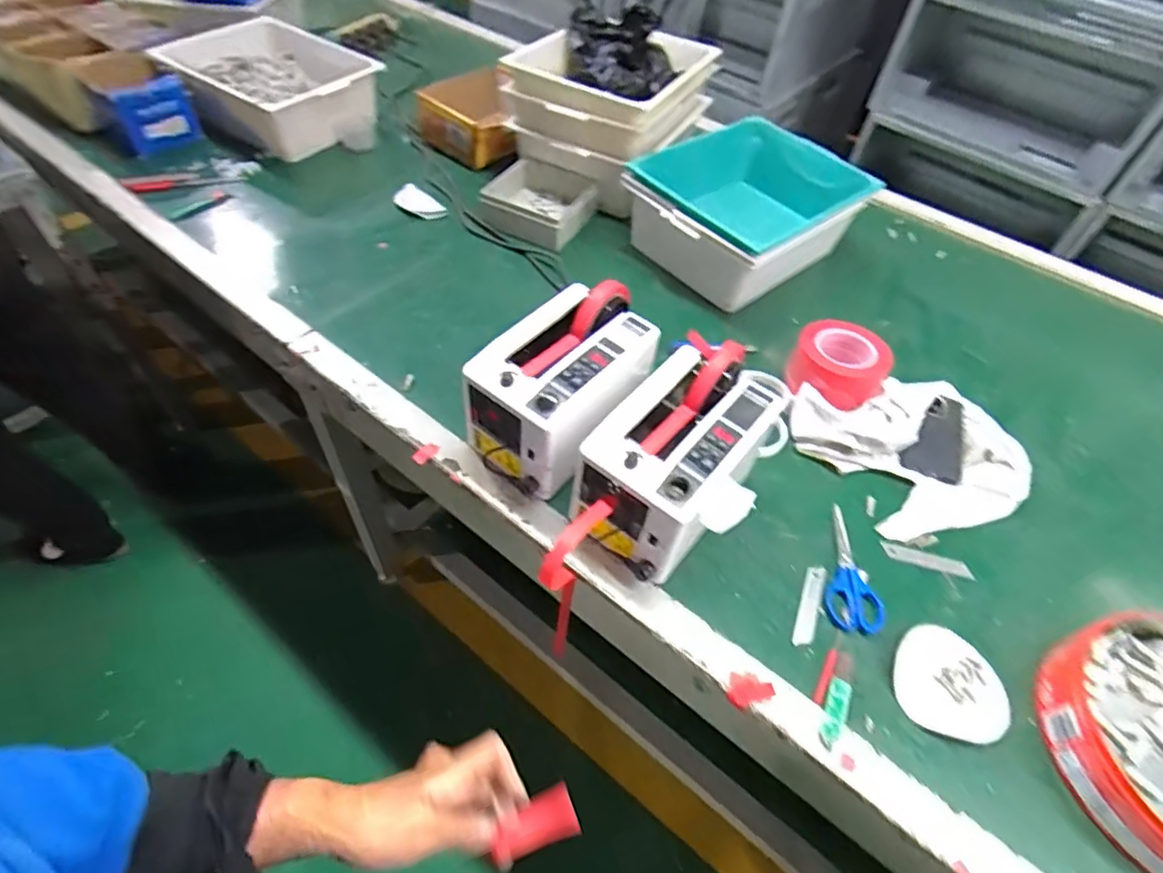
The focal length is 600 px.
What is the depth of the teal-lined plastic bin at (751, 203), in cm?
105.0
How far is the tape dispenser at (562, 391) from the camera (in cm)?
73.8
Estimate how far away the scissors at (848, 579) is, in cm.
69.6
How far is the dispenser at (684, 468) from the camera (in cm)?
68.3
